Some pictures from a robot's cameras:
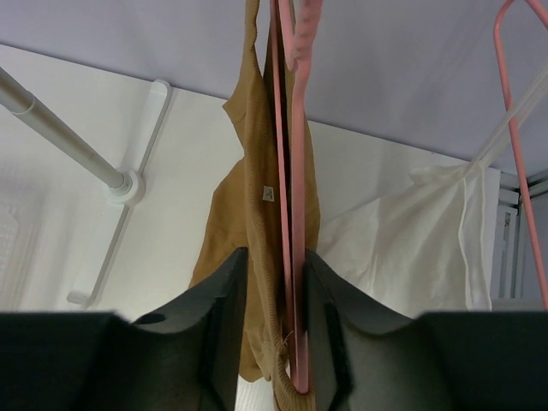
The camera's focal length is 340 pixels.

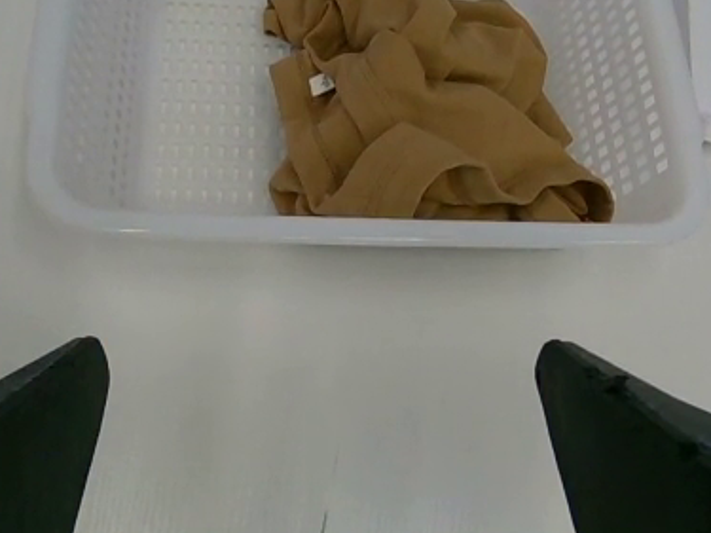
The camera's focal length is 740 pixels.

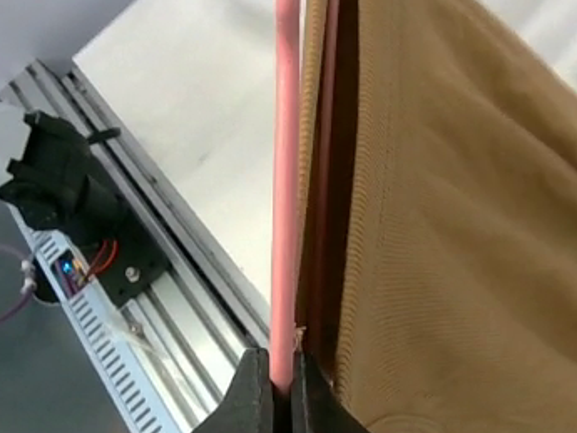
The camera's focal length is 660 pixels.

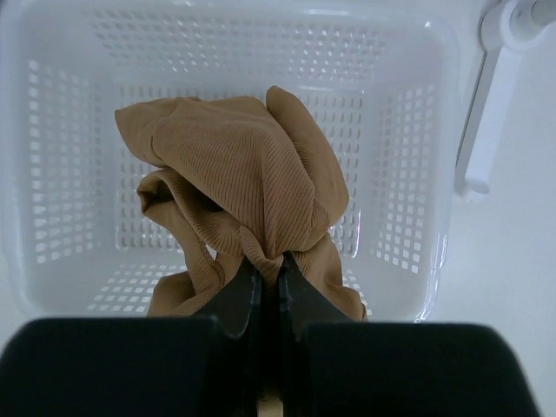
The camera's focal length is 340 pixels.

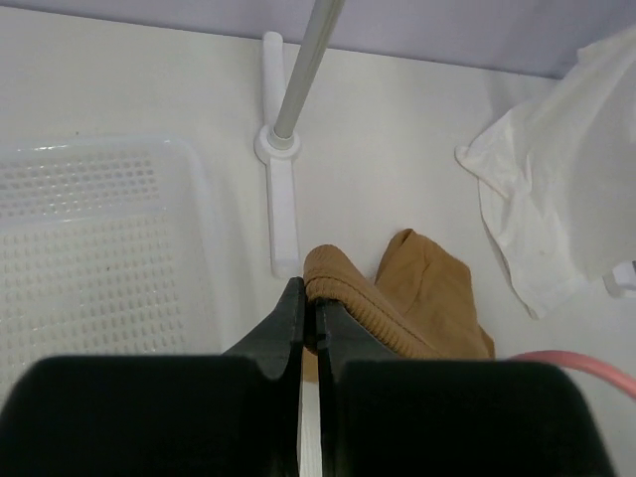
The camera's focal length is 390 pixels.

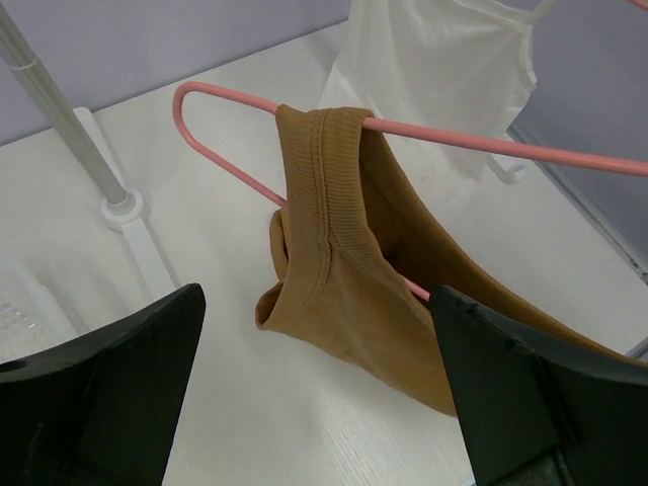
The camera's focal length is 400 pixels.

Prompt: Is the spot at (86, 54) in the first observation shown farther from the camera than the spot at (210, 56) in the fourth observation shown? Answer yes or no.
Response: Yes

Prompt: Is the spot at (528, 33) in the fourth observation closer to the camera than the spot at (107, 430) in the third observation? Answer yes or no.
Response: Yes

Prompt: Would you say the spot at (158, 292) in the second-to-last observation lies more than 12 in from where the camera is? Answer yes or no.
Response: Yes

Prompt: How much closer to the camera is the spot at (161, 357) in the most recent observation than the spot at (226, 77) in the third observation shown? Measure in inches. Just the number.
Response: 24.1

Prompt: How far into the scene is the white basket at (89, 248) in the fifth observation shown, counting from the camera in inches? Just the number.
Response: 17.0

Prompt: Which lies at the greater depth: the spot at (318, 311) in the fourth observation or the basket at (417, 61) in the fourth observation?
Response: basket at (417, 61) in the fourth observation

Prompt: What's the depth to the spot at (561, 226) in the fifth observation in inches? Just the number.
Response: 23.8

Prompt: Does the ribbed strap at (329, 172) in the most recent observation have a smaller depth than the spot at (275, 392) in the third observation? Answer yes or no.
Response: No

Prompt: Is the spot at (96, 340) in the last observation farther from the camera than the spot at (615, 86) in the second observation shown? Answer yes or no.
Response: No

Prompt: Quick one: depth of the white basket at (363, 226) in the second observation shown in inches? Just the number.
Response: 14.0

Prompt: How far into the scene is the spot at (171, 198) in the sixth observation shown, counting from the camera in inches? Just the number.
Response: 21.9

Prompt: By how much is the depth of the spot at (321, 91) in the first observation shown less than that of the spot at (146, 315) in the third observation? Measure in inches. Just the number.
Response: 5.5

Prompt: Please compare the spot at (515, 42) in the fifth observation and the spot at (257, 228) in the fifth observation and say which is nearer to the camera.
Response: spot at (257, 228) in the fifth observation

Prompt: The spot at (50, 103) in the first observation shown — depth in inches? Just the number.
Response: 21.9

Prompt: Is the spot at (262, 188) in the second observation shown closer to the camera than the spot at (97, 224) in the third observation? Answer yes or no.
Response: Yes

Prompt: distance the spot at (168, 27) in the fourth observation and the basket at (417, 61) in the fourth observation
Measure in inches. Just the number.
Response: 8.1

